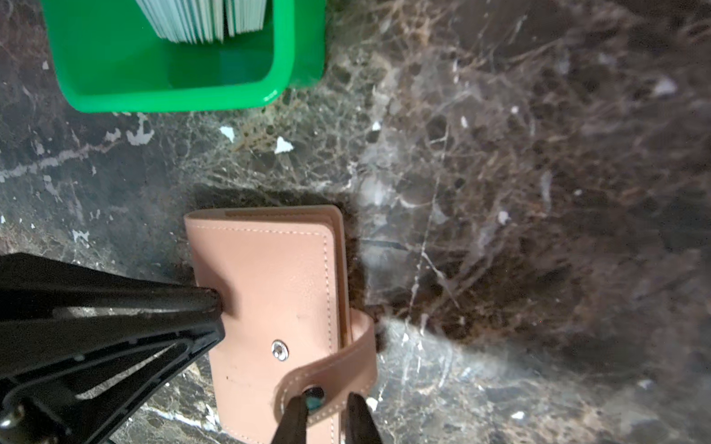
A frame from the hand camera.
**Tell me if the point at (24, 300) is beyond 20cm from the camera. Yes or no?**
no

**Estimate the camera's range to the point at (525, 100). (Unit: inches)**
3.7in

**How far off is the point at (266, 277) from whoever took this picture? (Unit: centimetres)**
11.7cm

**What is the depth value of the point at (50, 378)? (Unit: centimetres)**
8.2cm

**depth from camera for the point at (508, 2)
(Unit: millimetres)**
91mm

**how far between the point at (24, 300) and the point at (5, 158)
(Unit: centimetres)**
17.9cm

